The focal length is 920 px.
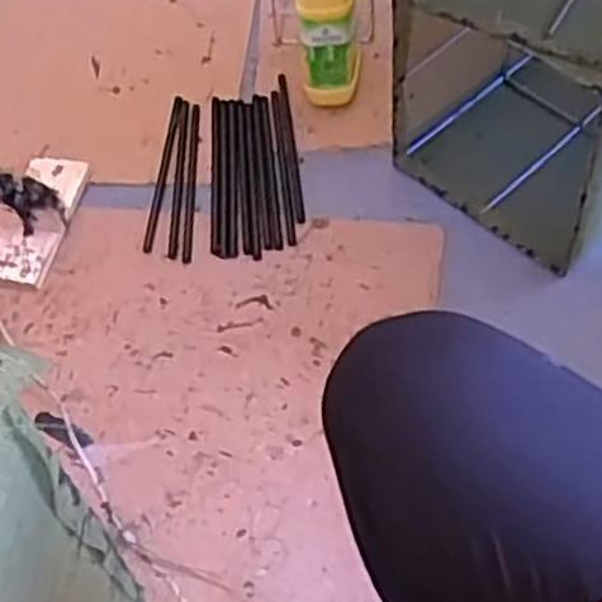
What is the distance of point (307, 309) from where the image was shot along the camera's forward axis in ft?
3.402

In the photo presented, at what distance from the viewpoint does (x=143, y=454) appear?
94.9cm

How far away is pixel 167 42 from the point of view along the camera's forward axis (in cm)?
133.4

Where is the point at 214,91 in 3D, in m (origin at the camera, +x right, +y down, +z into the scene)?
(-0.116, -0.279, 1.250)

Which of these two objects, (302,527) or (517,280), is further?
(517,280)

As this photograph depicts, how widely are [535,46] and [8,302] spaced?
2.118ft

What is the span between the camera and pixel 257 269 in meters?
1.075

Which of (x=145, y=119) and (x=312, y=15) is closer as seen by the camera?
(x=312, y=15)

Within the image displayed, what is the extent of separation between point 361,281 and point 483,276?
13.9cm

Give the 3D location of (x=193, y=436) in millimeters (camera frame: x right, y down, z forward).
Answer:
(-113, 143, 957)

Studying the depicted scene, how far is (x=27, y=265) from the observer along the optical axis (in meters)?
1.099

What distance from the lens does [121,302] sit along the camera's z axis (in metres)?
1.074

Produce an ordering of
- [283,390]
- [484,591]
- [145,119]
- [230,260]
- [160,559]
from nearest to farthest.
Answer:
[484,591] < [160,559] < [283,390] < [230,260] < [145,119]

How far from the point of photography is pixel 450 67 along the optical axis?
3.507ft

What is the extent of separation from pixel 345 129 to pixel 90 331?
1.369ft

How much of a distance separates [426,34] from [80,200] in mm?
476

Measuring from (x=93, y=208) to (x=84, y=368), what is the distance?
24.3cm

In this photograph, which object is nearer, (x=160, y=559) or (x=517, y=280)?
(x=160, y=559)

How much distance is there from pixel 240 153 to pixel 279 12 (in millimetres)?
241

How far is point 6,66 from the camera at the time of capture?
1.311m

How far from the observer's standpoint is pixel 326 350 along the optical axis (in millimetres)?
1011

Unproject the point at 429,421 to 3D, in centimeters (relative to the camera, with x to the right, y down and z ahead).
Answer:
(6.8, 6.4, 48.5)

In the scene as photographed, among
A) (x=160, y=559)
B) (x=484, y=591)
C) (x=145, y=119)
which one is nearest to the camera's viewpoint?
(x=484, y=591)
